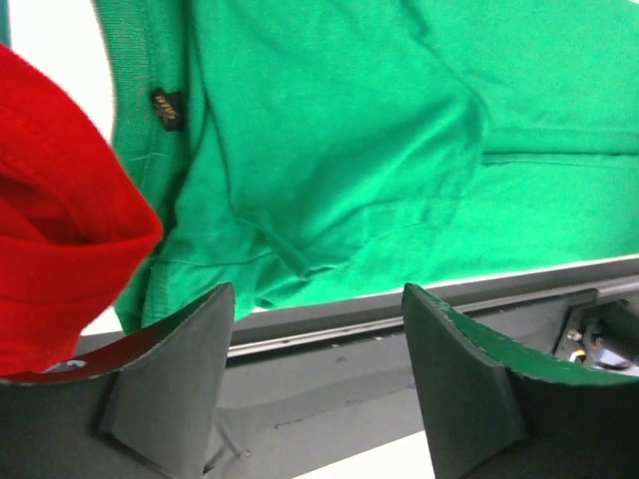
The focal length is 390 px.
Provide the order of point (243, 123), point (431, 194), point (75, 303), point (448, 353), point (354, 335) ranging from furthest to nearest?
point (354, 335) → point (431, 194) → point (243, 123) → point (75, 303) → point (448, 353)

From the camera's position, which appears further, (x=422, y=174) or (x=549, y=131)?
(x=549, y=131)

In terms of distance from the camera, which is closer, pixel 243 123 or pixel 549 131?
pixel 243 123

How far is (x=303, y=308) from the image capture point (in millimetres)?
273

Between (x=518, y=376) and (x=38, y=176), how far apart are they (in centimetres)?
11.5

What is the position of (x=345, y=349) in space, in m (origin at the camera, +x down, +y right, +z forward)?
(0.077, 0.023, 0.303)

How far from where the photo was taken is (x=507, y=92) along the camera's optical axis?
26.4 cm

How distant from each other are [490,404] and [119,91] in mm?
182

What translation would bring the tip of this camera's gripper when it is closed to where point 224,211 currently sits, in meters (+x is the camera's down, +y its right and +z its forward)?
(-0.037, -0.046, 0.055)

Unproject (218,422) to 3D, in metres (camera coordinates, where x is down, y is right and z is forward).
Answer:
(0.120, -0.068, 0.273)

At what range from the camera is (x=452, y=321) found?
0.101 m

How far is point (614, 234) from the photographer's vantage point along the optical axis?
1.385 ft

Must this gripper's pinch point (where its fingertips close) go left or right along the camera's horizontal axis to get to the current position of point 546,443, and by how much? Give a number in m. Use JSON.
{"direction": "right", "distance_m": 0.036}

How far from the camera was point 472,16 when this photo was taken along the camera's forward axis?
0.750 feet

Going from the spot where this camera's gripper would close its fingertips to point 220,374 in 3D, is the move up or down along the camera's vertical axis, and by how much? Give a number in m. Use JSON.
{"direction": "down", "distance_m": 0.023}

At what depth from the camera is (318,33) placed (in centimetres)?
19.1

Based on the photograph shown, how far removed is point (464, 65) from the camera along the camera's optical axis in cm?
23.8

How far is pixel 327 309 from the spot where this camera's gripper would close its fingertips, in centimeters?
13.6

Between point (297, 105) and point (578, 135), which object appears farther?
point (578, 135)

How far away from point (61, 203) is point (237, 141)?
0.103m

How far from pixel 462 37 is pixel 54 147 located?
225 mm

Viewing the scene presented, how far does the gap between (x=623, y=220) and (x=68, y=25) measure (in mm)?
509

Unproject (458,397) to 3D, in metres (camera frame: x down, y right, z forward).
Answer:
(0.033, 0.032, 0.086)

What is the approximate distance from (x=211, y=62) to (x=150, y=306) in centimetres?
12.2

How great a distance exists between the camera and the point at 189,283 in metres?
0.203

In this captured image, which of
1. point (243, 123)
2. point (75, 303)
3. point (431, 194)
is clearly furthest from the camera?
point (431, 194)

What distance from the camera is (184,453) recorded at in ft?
0.308
